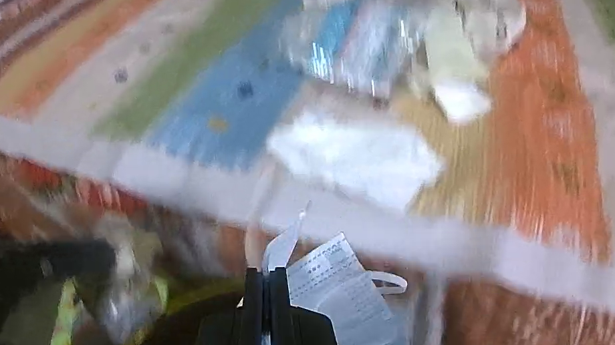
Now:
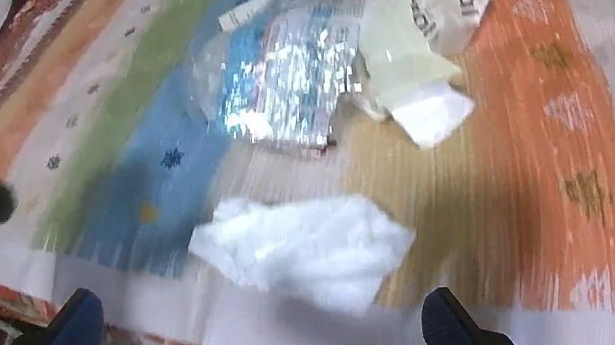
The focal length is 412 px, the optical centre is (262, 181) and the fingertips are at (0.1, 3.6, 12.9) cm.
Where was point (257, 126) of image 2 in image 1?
[340, 70]
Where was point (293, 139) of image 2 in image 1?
[364, 86]
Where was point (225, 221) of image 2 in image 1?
[301, 129]
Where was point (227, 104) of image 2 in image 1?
[319, 50]
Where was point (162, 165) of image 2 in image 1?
[234, 95]
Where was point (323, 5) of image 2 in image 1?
[400, 5]
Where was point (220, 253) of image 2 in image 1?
[292, 153]
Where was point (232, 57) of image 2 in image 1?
[326, 20]
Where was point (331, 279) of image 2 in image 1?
[382, 180]
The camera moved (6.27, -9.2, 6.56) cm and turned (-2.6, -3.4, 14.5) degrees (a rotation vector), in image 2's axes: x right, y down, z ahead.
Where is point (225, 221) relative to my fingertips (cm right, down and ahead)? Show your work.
Same point in image 1: (301, 129)
Lens distortion: small
Without the rotation = (301, 129) rotated by (2.6, 3.4, -14.5) degrees = (309, 98)
Shift in y = 98 − 221 = -123 px
Pixels from centre = 98 − 181 = -83 px
Depth = (focal length × move down − pixels from centre × move ahead) / shift = (412 × (-9.2) − (-83) × 6.56) / (-123) = (-3790.4 − (-544.48)) / (-123) = -3245.92 / (-123) = 26.4 cm
Right of the camera = (x − centre x) × depth / focal length = (225 − 262) × 26.4 / 412 = -2.4 cm
Down from the camera = (y − centre y) × depth / focal length = (221 − 181) × 26.4 / 412 = 2.6 cm
From the fingertips = (right, down, depth) − fingertips = (-2.4, 2.6, 26.4) − (0.1, 3.6, 12.9) = (-2.5, -1.0, 13.5) cm
Is that point where the fingertips would close? no
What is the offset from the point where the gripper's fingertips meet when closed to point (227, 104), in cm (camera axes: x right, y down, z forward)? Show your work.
Same point in image 1: (319, 50)
Lens distortion: too large to triangulate
Depth by eye ≈ 28.0 cm
Right of the camera = (x − centre x) × depth / focal length = (227 − 262) × 28.0 / 412 = -2.4 cm
Down from the camera = (y − centre y) × depth / focal length = (104 − 181) × 28.0 / 412 = -5.2 cm
From the fingertips = (right, down, depth) − fingertips = (-2.4, -5.2, 28.0) − (0.1, 3.6, 12.9) = (-2.5, -8.8, 15.1) cm
Is that point where the fingertips would close? no
